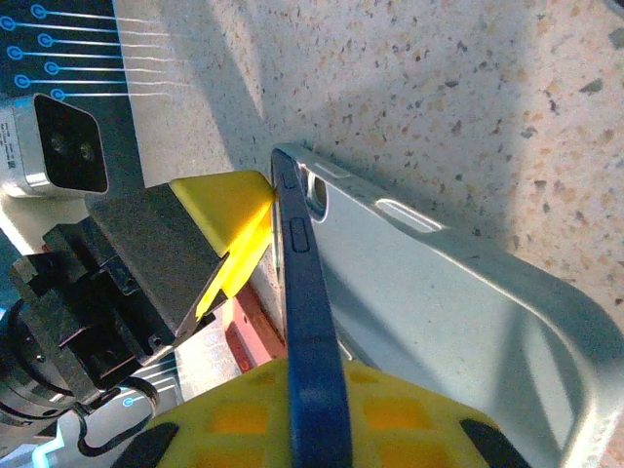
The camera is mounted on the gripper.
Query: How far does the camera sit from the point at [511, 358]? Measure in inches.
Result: About 3.6 inches
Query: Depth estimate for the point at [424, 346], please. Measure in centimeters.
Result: About 11.8 centimeters
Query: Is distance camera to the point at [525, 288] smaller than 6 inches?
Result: Yes
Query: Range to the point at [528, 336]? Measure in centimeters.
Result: About 8.6 centimeters
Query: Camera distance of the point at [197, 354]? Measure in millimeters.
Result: About 482 millimeters
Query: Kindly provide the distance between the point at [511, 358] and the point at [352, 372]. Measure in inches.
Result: About 1.6 inches
